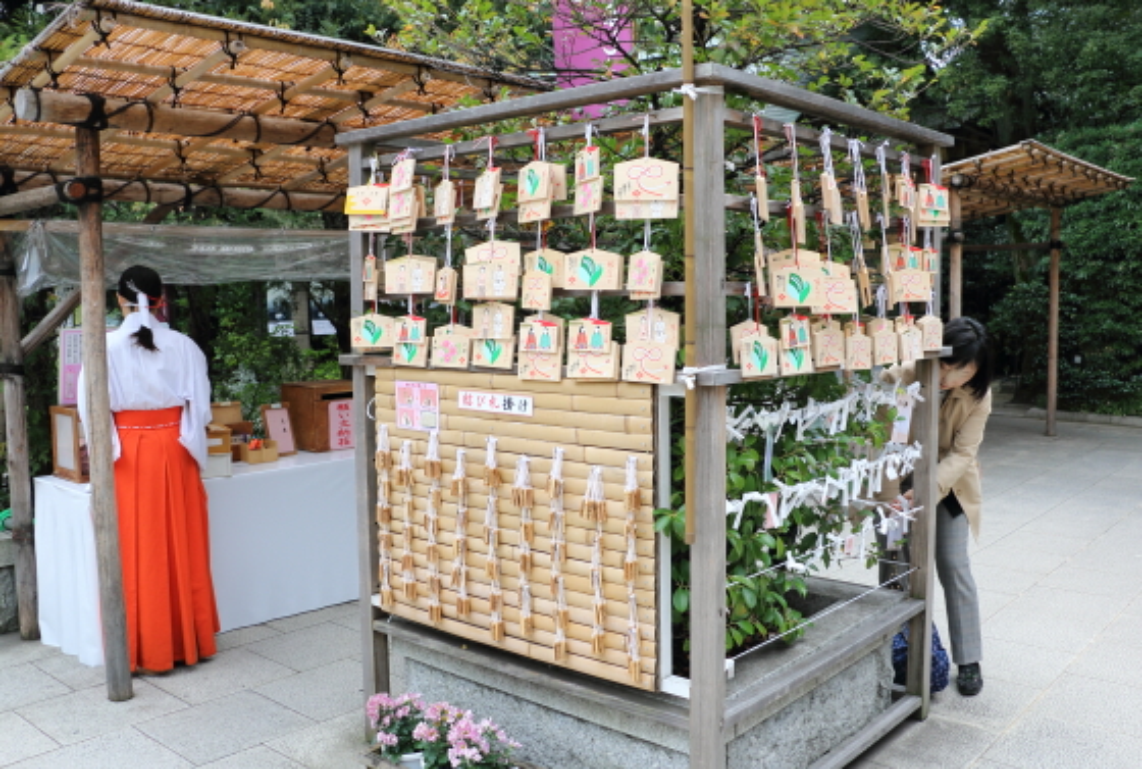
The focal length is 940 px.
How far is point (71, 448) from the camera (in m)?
4.80
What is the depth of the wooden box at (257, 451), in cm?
536.7
